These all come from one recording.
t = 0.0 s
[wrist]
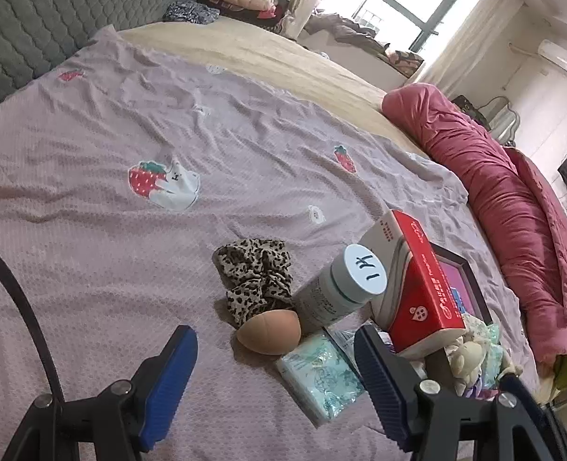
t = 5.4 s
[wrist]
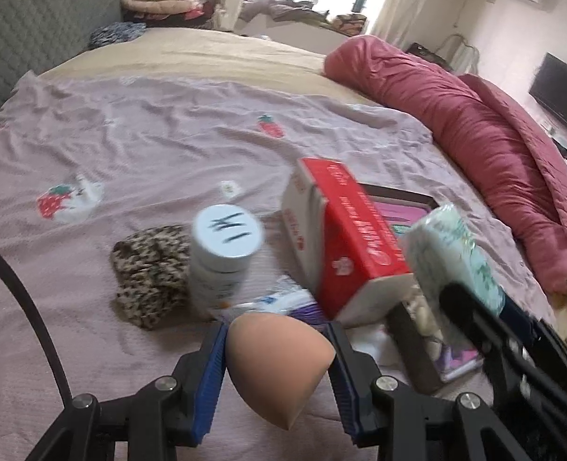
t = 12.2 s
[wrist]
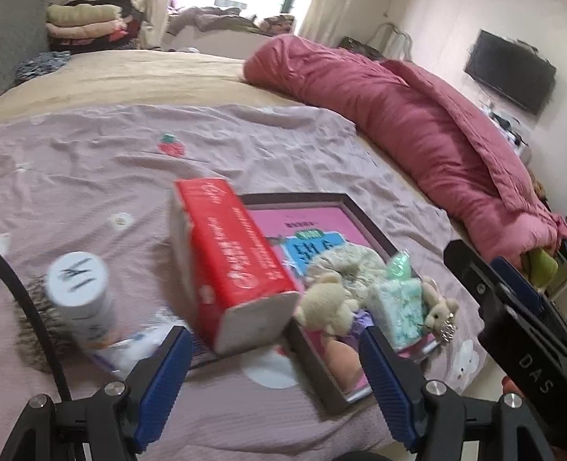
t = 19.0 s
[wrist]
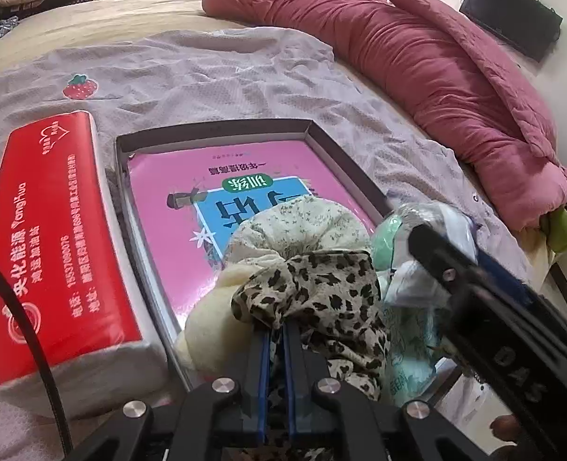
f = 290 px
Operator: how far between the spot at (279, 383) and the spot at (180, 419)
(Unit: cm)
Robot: 4.7
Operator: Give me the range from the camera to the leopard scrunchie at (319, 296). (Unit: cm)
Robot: 12.0
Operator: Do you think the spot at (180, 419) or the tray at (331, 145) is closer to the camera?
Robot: spot at (180, 419)
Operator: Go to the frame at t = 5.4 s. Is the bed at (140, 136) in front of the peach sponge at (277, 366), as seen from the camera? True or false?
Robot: false
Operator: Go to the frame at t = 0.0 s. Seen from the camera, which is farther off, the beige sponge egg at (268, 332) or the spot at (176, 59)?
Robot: spot at (176, 59)
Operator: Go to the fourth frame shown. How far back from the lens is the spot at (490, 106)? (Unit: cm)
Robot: 44.8
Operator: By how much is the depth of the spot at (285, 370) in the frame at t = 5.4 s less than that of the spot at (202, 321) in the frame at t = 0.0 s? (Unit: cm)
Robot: 14.7
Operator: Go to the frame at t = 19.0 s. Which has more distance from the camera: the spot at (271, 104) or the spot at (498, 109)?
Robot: spot at (498, 109)
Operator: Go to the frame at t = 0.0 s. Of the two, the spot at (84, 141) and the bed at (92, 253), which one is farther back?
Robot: spot at (84, 141)
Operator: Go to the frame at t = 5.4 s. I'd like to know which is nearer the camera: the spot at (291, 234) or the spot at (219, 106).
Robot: spot at (291, 234)
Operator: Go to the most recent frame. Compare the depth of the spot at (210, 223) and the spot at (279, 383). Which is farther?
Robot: spot at (210, 223)
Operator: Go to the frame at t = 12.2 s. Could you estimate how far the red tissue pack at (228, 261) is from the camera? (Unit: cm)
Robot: 23.9
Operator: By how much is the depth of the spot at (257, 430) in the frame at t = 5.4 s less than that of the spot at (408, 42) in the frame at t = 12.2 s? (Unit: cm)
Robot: 229.0
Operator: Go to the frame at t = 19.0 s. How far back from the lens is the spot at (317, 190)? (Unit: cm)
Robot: 29.3
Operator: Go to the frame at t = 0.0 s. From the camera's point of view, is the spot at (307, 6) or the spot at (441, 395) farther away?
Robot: spot at (307, 6)
